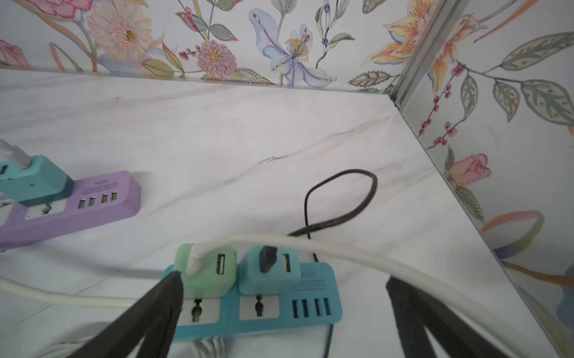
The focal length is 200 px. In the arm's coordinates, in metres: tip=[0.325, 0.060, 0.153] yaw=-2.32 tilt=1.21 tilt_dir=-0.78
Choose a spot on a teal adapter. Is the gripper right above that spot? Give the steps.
Teal adapter: at (269, 276)
Going straight down, the gripper lands at: (273, 319)
Gap right in the picture ~ -0.004 m
Gap up in the picture ~ 0.019 m
Picture right, in the arm's axes = (cos(yaw), sin(yaw)) = (cos(-2.32), sin(-2.32)) = (-0.681, -0.732)
Picture up, in the arm's axes = (-sin(yaw), cos(yaw)) = (0.732, -0.681)
Move = gap right * picture right + gap up * picture up = -0.004 * (-0.681, -0.732) + 0.019 * (0.732, -0.681) = (0.017, -0.010) m
Target = tip + move = (0.325, 0.060) + (0.017, -0.010) = (0.342, 0.050) m
Distance to move = sqrt(0.017**2 + (-0.010)**2) = 0.01972 m
Lined up (within 0.02 m)? 0.01972 < 0.02, so yes
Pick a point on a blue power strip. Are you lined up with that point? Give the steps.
Blue power strip: at (310, 309)
Going straight down, the gripper lands at: (273, 319)
Gap right in the picture ~ 0.031 m
Gap up in the picture ~ 0.009 m
Picture right, in the arm's axes = (cos(yaw), sin(yaw)) = (cos(-2.32), sin(-2.32)) = (-0.681, -0.732)
Picture up, in the arm's axes = (-sin(yaw), cos(yaw)) = (0.732, -0.681)
Move = gap right * picture right + gap up * picture up = 0.031 * (-0.681, -0.732) + 0.009 * (0.732, -0.681) = (-0.015, -0.029) m
Target = tip + move = (0.325, 0.060) + (-0.015, -0.029) = (0.310, 0.031) m
Distance to move = sqrt((-0.015)**2 + (-0.029)**2) = 0.033 m
Lined up (within 0.02 m)? 0.033 >= 0.02, so no
